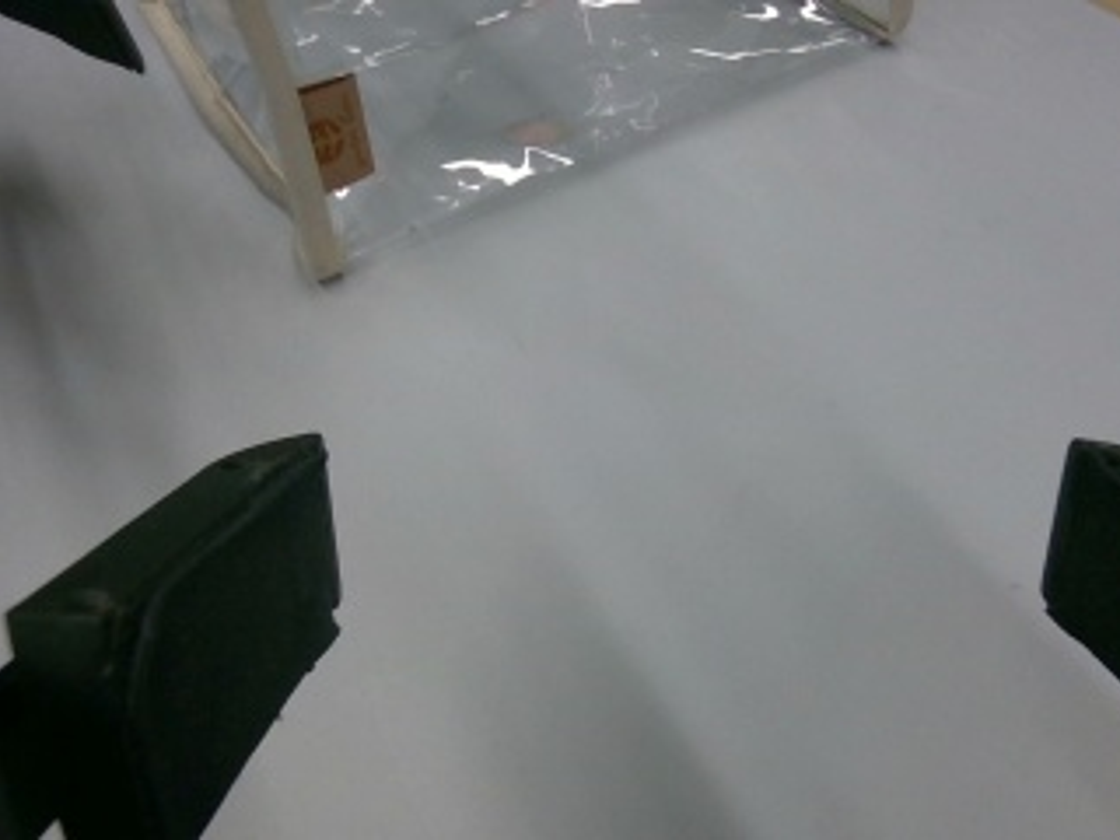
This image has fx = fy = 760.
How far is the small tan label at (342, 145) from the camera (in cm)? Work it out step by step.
Real span ~ 2.9 cm
Opposite edges: (326, 80), (351, 182)
Span in the image = sqrt((351 - 326)**2 + (182 - 80)**2) = 105 px
Depth = focal length * real span / span in the image = 760 * 2.9 / 105 = 21.0 cm
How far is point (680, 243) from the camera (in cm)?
25.0
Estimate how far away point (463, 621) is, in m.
0.182
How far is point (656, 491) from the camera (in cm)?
20.1
